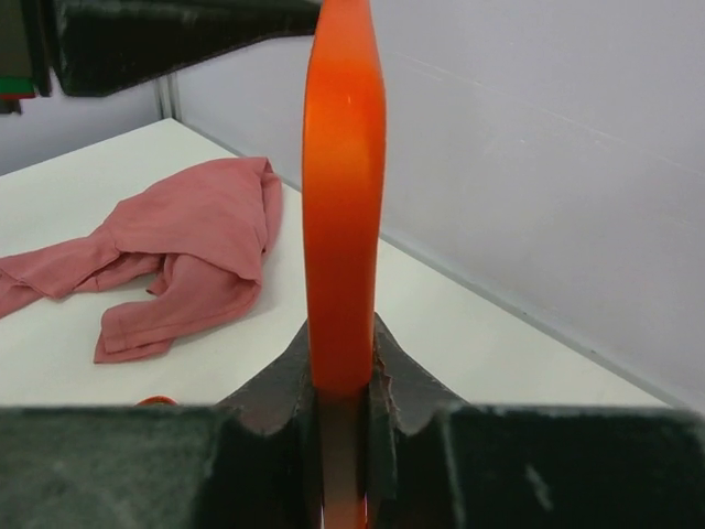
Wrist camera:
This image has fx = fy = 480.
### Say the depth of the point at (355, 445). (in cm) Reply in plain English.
Around 9 centimetres.

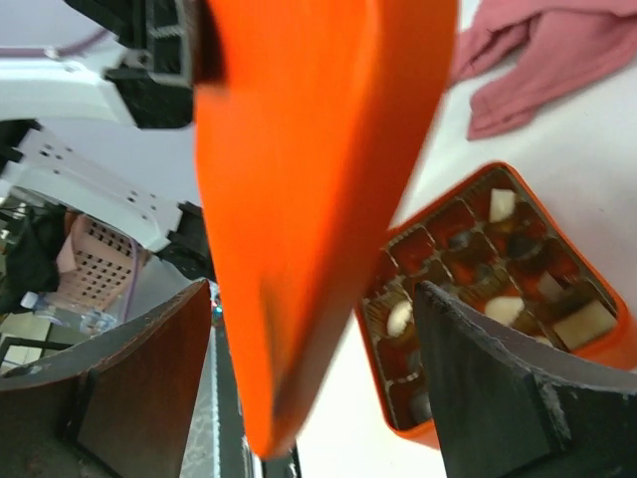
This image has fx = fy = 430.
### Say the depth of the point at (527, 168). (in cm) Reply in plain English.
Around 42 centimetres.

